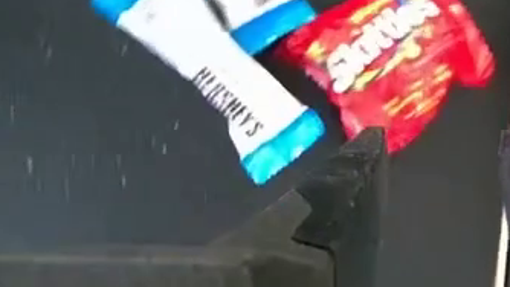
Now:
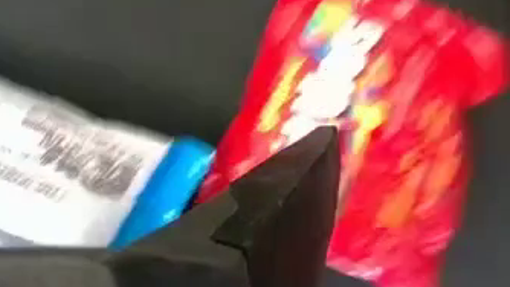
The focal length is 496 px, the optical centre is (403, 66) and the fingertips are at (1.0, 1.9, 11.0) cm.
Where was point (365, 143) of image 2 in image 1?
[401, 61]
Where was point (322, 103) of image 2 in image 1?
[390, 27]
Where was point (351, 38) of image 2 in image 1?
[421, 5]
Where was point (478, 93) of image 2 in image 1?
[466, 77]
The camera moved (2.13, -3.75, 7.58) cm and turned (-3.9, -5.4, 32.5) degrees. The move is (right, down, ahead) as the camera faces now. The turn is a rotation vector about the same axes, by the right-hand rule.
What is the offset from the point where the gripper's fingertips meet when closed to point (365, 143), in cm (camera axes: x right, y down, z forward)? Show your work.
In image 1: (401, 61)
Lens distortion: small
With the camera's turn undone = (401, 61) rotated by (3.9, 5.4, -32.5) degrees = (434, 18)
Parallax in y = 18 - 143 = -125 px
Pixels from centre = 18 - 66 = -48 px
Depth = (focal length * move down - pixels from centre * move ahead) / parallax = (496 * (-3.75) - (-48) * 7.58) / (-125) = (-1860 - (-363.84)) / (-125) = -1496.16 / (-125) = 12.0 cm
Right of the camera = (x - centre x) * depth / focal length = (365 - 403) * 12.0 / 496 = -0.9 cm
Down from the camera = (y - centre y) * depth / focal length = (143 - 66) * 12.0 / 496 = 1.9 cm
Offset = (right, down, depth) - fingertips = (-0.9, 1.9, 12.0) - (1.0, 1.9, 11.0) = (-1.9, 0.0, 1.0) cm
Between the fingers? maybe
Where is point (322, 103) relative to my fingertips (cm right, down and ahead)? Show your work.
In image 1: (390, 27)
Lens distortion: small
With the camera's turn undone = (390, 27) rotated by (3.9, 5.4, -32.5) degrees = (406, -5)
Parallax in y = -5 - 103 = -108 px
Pixels from centre = -5 - 66 = -71 px
Depth = (focal length * move down - pixels from centre * move ahead) / parallax = (496 * (-3.75) - (-71) * 7.58) / (-108) = (-1860 - (-538.18)) / (-108) = -1321.82 / (-108) = 12.2 cm
Right of the camera = (x - centre x) * depth / focal length = (322 - 403) * 12.2 / 496 = -2.0 cm
Down from the camera = (y - centre y) * depth / focal length = (103 - 66) * 12.2 / 496 = 0.9 cm
Offset = (right, down, depth) - fingertips = (-2.0, 0.9, 12.2) - (1.0, 1.9, 11.0) = (-3.0, -1.0, 1.2) cm
Between the fingers? no
